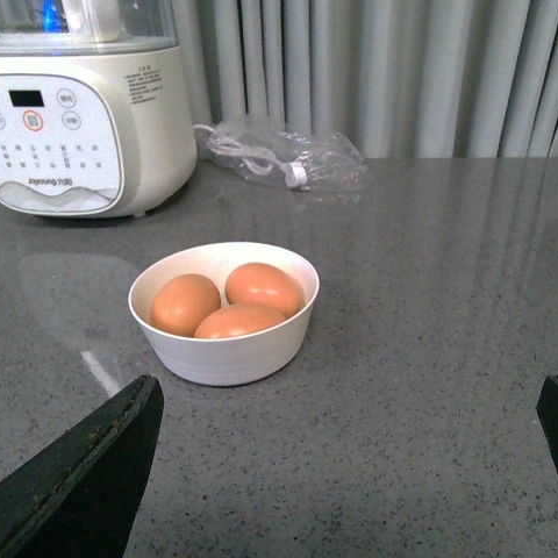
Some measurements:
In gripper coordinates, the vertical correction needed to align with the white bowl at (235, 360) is 95 mm down.
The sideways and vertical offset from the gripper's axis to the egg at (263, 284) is 36 mm to the left and 83 mm down.
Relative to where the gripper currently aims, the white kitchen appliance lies 214 mm to the left and 3 mm up.
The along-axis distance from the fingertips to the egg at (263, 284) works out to 189 mm.
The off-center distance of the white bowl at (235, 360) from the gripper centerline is 46 mm to the left.
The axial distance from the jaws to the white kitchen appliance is 358 mm.
